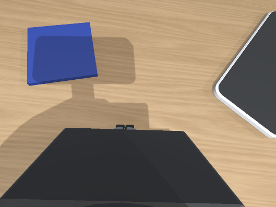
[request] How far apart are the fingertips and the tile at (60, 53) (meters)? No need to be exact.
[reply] The fingertips are 0.10 m from the tile at (60, 53).
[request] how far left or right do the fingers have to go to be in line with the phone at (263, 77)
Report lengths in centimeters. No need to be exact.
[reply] Close to 15 cm right.
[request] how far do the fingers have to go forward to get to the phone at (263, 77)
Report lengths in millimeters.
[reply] Estimated 33 mm.
